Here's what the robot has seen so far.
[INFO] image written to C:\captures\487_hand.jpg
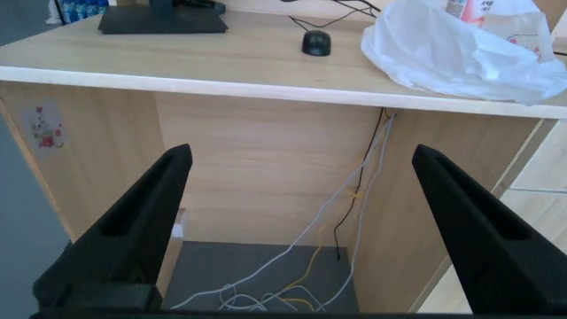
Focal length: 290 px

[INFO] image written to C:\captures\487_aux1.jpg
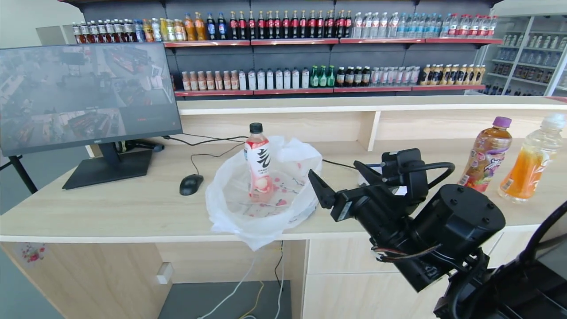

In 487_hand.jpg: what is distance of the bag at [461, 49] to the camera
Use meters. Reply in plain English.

Close to 0.320 metres.

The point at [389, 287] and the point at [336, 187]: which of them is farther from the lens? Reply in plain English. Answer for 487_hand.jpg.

The point at [336, 187], I'd say.

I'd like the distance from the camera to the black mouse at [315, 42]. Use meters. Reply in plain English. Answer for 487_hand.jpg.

The black mouse at [315, 42] sits about 0.484 metres away.

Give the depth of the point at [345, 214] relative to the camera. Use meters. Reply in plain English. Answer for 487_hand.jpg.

Approximately 1.148 metres.

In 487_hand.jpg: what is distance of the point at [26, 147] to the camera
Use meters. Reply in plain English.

The depth is 0.438 metres.

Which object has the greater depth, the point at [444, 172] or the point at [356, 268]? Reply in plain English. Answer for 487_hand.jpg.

the point at [356, 268]

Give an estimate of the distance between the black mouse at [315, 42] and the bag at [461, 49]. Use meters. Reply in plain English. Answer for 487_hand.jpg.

Close to 0.231 metres.

